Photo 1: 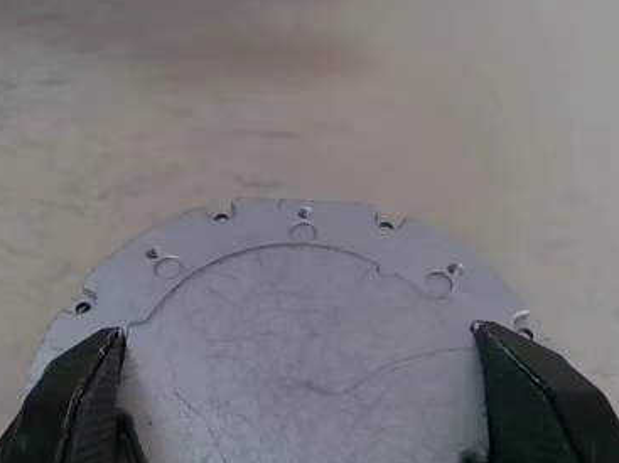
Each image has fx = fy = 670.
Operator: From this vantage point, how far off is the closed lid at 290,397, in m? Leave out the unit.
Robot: 0.097
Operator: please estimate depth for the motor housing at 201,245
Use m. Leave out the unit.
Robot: 0.116
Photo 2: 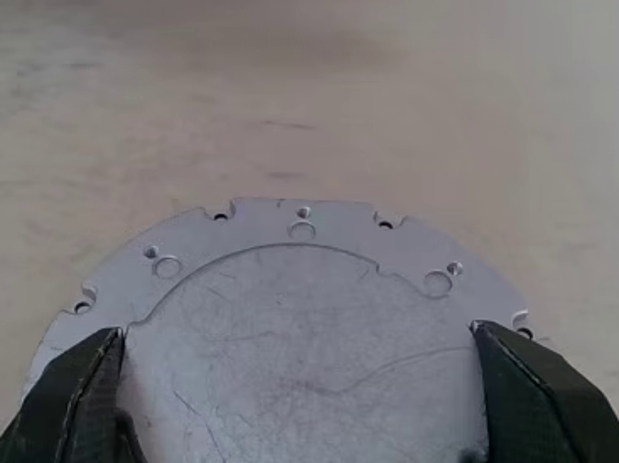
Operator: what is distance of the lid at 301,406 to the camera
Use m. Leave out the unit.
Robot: 0.096
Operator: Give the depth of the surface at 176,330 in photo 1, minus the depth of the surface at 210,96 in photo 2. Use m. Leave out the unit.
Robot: -0.094
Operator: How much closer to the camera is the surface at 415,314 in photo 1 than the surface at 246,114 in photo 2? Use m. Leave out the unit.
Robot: 0.084
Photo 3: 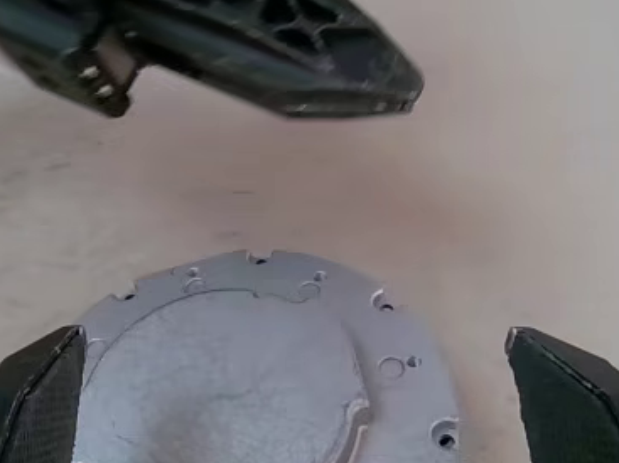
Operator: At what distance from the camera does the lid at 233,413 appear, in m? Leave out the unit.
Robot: 0.124
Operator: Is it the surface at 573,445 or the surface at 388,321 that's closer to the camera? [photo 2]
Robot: surface at 573,445
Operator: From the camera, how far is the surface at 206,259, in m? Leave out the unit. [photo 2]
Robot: 0.111
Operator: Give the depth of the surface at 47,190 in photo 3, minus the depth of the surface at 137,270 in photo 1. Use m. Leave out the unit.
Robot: 0.120
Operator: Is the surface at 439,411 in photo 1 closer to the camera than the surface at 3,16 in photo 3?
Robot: yes
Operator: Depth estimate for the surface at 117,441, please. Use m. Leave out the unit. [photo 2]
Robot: 0.093
